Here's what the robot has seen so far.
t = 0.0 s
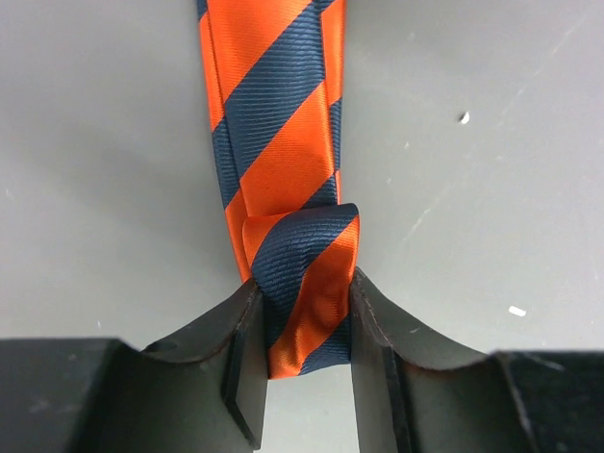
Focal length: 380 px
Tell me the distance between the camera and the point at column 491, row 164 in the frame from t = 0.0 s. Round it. 14 centimeters
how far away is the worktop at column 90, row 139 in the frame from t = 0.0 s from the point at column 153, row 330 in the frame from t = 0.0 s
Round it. 8 centimeters
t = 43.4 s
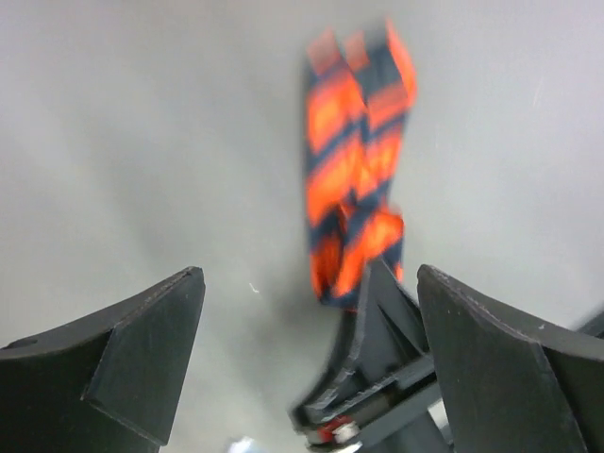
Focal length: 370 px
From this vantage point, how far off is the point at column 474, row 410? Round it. 10 centimeters
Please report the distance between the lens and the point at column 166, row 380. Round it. 11 centimeters
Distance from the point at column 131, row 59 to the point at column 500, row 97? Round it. 31 centimeters
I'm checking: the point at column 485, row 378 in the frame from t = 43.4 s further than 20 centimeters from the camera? No
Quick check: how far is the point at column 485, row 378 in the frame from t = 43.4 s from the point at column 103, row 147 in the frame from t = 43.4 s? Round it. 28 centimeters
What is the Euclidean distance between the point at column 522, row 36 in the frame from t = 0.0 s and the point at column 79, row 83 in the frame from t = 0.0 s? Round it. 15 centimeters
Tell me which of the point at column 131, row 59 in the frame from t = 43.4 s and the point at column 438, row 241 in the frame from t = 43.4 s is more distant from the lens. The point at column 438, row 241 in the frame from t = 43.4 s
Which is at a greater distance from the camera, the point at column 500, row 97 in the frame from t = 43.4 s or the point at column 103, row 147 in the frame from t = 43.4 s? The point at column 500, row 97 in the frame from t = 43.4 s
